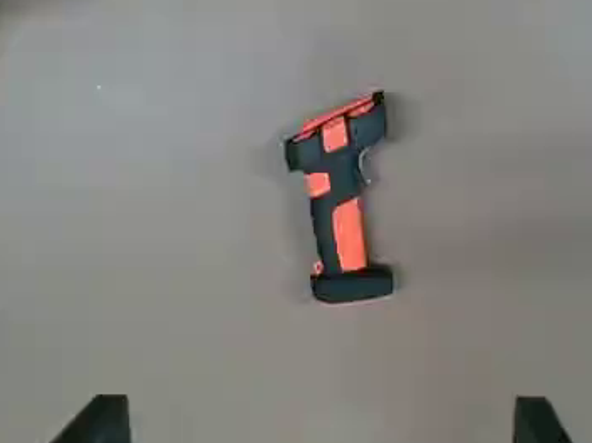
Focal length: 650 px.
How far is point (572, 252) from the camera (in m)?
0.647
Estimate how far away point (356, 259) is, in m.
0.630
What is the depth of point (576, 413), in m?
0.667
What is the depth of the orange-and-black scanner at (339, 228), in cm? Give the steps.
Actual size ≈ 18.5 cm
Edge pixels: (334, 110), (343, 301)
Size in the image = √((343 - 334)² + (301 - 110)²) = 191 px
Distance = focal length × actual size / size in the image = 650 × 18.5 / 191 = 63.0 cm
